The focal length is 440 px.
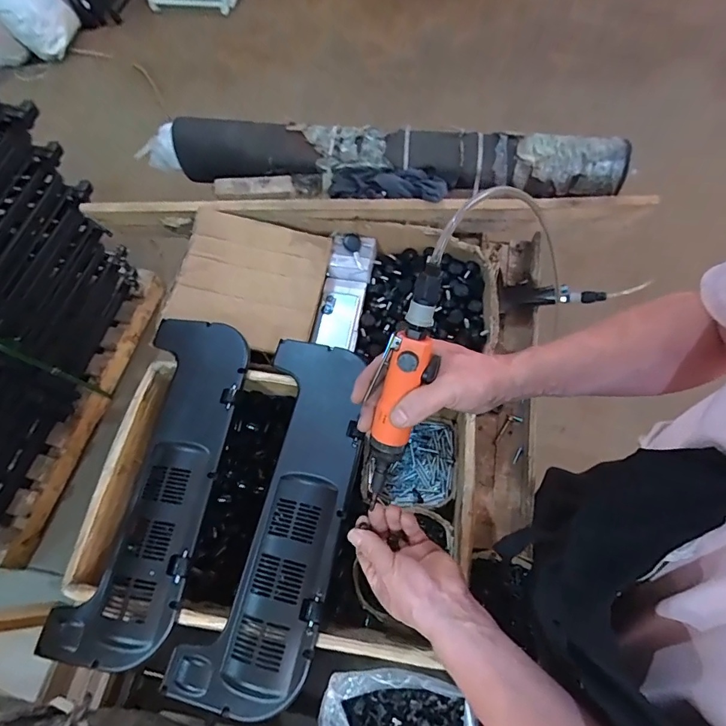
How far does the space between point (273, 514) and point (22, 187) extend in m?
1.431

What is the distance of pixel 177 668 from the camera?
534 millimetres

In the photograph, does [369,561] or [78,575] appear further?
[78,575]

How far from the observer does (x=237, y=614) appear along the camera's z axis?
0.547 metres

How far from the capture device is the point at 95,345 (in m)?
1.728

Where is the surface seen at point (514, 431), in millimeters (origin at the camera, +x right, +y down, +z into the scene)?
(293, 132, 857)

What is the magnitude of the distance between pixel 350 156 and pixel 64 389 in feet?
3.843

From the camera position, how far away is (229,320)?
786 mm

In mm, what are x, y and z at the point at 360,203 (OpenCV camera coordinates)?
(-4, -307, 852)

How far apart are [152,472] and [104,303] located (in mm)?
1330

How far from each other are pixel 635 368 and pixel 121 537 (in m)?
0.649

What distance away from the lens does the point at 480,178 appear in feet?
2.893

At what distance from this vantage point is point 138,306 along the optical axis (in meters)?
1.741

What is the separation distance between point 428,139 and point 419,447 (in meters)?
0.596

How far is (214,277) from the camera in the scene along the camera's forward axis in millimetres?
821

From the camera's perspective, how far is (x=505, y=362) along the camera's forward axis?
44.5cm

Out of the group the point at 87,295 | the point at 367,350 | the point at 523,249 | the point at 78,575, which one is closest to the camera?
the point at 78,575

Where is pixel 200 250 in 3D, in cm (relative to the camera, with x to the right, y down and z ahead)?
(-30.7, -21.2, 83.8)

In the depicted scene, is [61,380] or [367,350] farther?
[61,380]

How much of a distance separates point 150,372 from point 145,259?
1.484 metres

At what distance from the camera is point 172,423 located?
66.7cm

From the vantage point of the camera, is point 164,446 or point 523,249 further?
point 523,249

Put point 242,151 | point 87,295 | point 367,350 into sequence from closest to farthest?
point 367,350
point 242,151
point 87,295
